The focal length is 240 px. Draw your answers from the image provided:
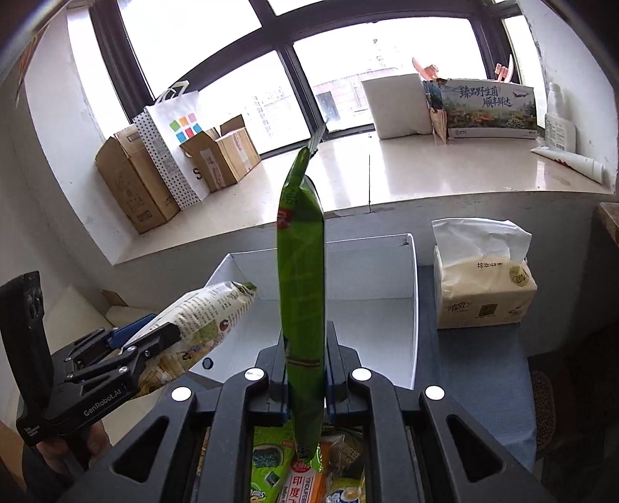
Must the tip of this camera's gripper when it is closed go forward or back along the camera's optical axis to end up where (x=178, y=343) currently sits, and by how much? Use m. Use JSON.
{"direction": "forward", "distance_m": 0.053}

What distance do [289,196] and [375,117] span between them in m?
0.641

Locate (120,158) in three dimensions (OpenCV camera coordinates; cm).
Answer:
(-62.2, -36.8, 56.0)

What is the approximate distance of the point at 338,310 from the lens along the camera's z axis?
0.369m

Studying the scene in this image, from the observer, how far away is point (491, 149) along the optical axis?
0.352 m

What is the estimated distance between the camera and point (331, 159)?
56.7 cm

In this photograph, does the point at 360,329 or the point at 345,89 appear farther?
the point at 345,89

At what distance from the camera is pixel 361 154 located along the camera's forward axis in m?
0.525

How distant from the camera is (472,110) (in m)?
0.373

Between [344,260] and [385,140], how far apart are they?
45.2 cm

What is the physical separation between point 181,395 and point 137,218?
94.7 cm

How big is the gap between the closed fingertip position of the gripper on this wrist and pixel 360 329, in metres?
0.223

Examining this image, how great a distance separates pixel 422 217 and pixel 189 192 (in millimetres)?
712

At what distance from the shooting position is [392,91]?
0.462 m

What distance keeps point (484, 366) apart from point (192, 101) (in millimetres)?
1107

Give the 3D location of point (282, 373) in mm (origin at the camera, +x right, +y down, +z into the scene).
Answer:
(-8, 39, 81)

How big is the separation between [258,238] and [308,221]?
37.6 cm

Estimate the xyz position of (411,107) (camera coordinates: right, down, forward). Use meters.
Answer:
(0.281, -0.423, 0.476)

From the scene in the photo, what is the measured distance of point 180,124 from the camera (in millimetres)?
640

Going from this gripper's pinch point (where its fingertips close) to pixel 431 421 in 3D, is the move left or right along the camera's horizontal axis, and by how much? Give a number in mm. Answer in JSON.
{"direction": "right", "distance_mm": 35}

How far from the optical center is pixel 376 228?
351mm

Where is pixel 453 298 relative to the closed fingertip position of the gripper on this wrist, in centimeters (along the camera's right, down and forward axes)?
(16.8, -0.2, 10.3)

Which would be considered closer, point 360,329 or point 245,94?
point 360,329

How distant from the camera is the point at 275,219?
39.9 cm

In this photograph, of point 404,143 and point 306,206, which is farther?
point 404,143

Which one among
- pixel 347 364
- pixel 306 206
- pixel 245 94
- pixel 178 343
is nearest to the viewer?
pixel 306 206

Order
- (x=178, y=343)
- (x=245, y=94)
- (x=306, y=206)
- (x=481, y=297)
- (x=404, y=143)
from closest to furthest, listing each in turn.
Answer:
(x=306, y=206) → (x=178, y=343) → (x=481, y=297) → (x=404, y=143) → (x=245, y=94)
